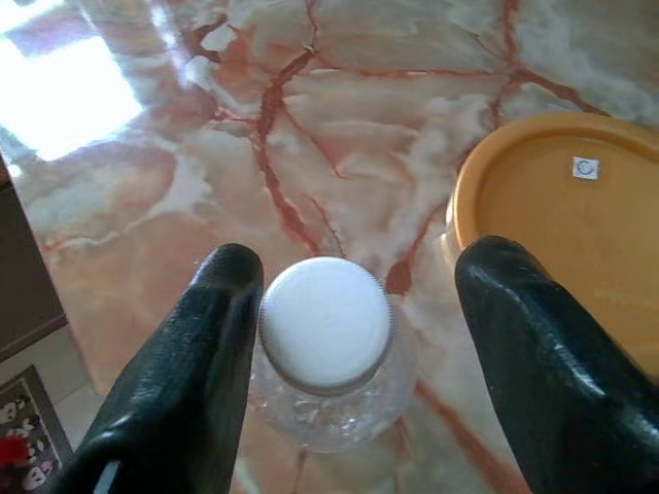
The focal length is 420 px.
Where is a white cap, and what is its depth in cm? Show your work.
Location: (325, 323)
Endpoints: (295, 264), (356, 385)
Size in the image = sqrt((356 - 295)^2 + (385 - 264)^2) = 136 px
Real size: about 3.2 cm
Depth = focal length * real size / size in the image = 420 * 3.2 / 136 = 9.9 cm
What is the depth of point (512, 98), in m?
0.291
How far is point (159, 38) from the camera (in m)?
0.315
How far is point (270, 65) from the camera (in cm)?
30.3
